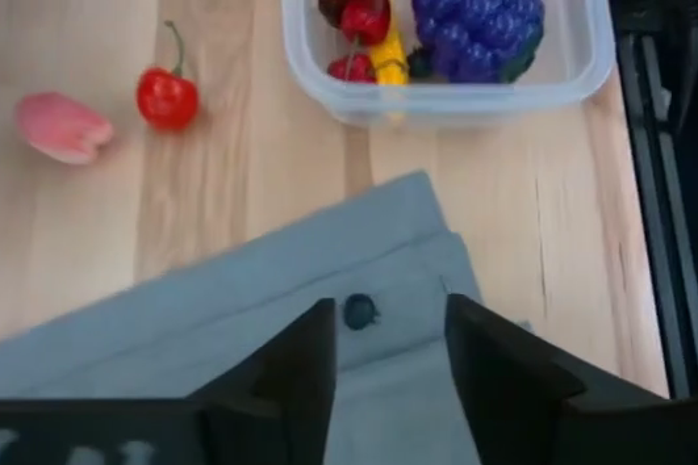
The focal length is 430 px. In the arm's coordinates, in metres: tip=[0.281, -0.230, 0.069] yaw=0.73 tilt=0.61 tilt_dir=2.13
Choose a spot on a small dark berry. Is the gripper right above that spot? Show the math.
Small dark berry: at (362, 311)
Where the gripper would land: (355, 328)
Error right in the image ≈ 0.003 m
Error up in the image ≈ 0.007 m
Image right, in the arm's axes = (cos(yaw), sin(yaw)) = (cos(0.73), sin(0.73)) = (0.745, 0.667)
Image up, in the arm's axes = (-sin(yaw), cos(yaw)) = (-0.667, 0.745)
Move = error right × image right + error up × image up = 0.003 × (0.745, 0.667) + 0.007 × (-0.667, 0.745) = (-0.002, 0.007) m
Target = tip + move = (0.281, -0.230) + (-0.002, 0.007) = (0.279, -0.223) m
Distance to move = √((-0.002)² + 0.007²) = 0.007 m
Lined up (within 0.02 m)? 0.007 < 0.02, so yes
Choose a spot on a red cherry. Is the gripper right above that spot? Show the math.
Red cherry: at (167, 97)
Where the gripper would land: (355, 328)
Error right in the image ≈ -0.081 m
Error up in the image ≈ 0.094 m
Image right, in the arm's axes = (cos(yaw), sin(yaw)) = (cos(0.73), sin(0.73)) = (0.745, 0.667)
Image up, in the arm's axes = (-sin(yaw), cos(yaw)) = (-0.667, 0.745)
Move = error right × image right + error up × image up = -0.081 × (0.745, 0.667) + 0.094 × (-0.667, 0.745) = (-0.123, 0.016) m
Target = tip + move = (0.281, -0.230) + (-0.123, 0.016) = (0.158, -0.214) m
Distance to move = √((-0.123)² + 0.016²) = 0.124 m
Lined up (within 0.02 m)? 0.124 ≥ 0.02, so no
